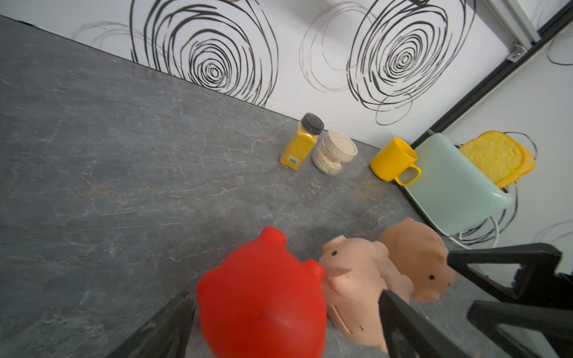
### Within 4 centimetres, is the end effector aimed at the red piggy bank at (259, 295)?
no

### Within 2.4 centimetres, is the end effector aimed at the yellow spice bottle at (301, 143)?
no

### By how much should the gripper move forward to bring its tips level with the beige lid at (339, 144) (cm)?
34.8 centimetres

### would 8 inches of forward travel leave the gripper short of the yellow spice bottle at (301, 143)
yes

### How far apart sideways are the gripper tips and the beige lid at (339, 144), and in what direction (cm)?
right by 11.5 centimetres

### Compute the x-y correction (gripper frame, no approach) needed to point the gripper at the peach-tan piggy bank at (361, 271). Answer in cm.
right by 8.6 centimetres / down by 9.9 centimetres

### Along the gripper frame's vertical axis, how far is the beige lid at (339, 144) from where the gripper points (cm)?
down by 4.0 centimetres

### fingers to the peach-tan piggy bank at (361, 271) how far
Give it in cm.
16.2 centimetres

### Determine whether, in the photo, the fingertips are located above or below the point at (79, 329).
above

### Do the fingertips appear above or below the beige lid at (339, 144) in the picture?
below

